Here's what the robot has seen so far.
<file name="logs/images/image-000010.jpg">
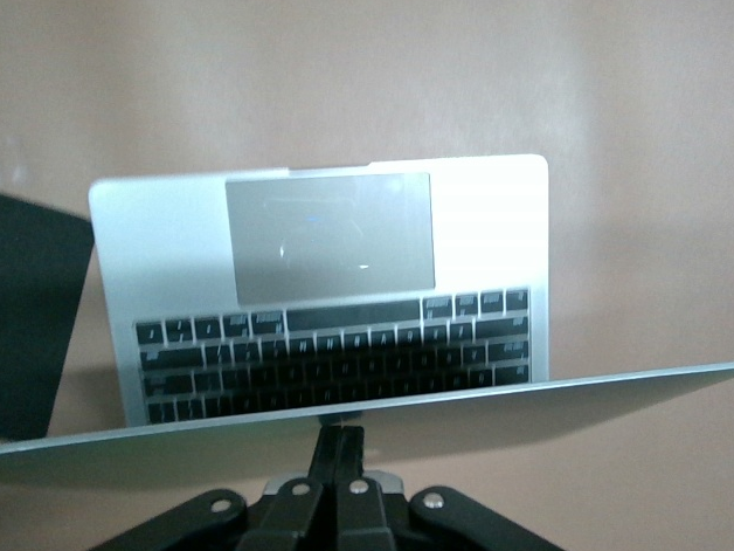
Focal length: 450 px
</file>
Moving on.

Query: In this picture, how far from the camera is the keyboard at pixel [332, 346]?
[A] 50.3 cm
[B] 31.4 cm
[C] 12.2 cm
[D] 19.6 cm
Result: [B]
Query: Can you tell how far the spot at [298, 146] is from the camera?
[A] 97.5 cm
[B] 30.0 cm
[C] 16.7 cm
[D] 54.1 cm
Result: [B]
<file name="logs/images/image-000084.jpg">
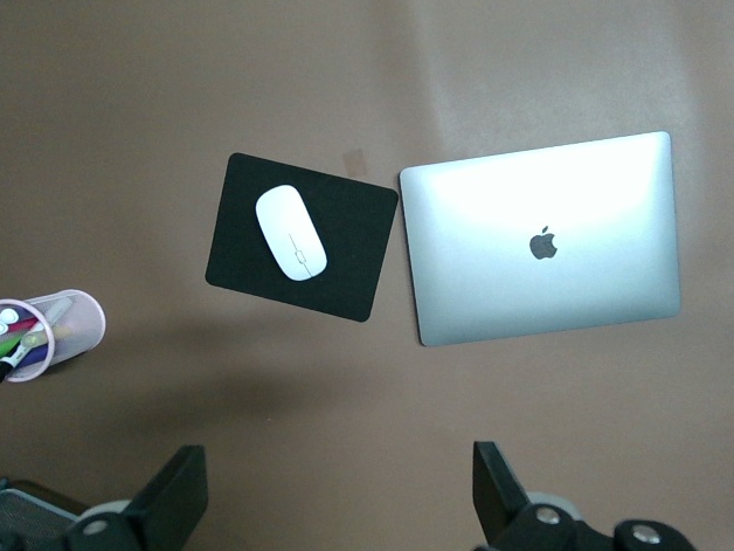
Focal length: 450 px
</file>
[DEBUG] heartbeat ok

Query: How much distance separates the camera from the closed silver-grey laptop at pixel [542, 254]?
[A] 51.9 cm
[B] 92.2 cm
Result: [A]
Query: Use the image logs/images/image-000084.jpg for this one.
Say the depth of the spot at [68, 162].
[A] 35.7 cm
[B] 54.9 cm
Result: [B]
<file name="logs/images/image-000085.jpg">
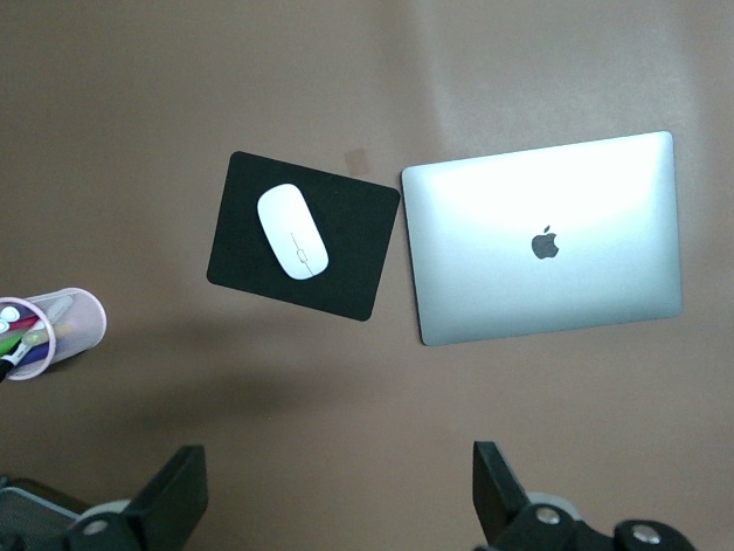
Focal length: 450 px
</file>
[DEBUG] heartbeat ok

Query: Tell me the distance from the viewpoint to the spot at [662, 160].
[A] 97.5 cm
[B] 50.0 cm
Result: [B]
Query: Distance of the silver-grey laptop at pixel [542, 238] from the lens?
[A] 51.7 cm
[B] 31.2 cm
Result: [A]
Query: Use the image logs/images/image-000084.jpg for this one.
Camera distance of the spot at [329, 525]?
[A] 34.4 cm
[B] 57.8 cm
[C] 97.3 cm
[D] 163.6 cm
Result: [B]
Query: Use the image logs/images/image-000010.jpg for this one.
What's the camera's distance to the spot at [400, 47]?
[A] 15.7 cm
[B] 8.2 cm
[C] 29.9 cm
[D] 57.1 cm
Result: [C]
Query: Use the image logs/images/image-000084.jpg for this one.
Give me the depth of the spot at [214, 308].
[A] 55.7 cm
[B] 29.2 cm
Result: [A]
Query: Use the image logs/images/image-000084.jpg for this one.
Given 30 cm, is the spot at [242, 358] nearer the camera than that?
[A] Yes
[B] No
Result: [B]
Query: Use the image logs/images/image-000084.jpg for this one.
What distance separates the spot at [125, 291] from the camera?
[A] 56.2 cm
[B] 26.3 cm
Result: [A]
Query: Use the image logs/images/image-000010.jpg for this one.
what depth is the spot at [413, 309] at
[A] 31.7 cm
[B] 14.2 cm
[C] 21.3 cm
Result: [A]
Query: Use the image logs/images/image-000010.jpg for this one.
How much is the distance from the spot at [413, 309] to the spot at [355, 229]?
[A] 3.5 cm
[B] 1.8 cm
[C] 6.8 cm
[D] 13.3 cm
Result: [C]
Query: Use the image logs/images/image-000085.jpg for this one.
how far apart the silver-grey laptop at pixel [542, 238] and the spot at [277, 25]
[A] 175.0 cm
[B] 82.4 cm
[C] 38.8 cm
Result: [C]
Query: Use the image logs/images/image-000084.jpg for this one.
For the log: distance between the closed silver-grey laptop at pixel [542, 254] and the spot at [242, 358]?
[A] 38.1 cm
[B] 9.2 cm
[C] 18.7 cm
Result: [A]
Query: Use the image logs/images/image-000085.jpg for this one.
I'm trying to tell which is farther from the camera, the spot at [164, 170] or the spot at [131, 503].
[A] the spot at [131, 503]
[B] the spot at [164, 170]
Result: [B]
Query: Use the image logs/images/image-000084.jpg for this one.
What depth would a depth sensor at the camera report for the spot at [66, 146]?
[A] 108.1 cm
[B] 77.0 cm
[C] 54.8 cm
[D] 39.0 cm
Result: [C]
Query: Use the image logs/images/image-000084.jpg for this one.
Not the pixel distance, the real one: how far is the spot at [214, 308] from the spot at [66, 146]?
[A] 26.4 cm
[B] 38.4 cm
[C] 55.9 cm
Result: [A]
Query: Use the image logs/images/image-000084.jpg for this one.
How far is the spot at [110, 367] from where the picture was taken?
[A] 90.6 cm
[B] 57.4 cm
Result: [B]
